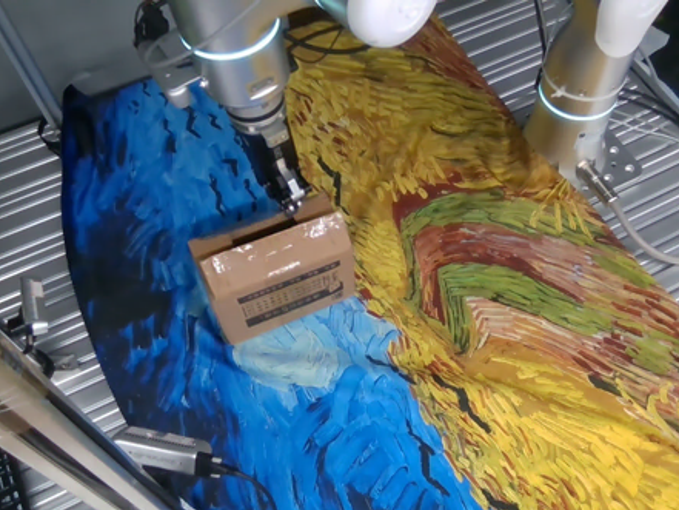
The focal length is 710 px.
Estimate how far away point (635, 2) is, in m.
0.896
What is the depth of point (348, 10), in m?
0.627
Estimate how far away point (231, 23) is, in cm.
66.2
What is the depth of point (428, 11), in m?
0.659
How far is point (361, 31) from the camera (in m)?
0.637
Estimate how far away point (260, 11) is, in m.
0.675
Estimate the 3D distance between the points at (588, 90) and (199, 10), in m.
0.609
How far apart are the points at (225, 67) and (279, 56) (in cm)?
5.7
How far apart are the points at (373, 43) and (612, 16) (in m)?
0.408
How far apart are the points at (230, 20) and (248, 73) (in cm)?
6.6
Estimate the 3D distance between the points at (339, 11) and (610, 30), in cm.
45.0
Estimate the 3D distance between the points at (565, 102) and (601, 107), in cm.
5.4
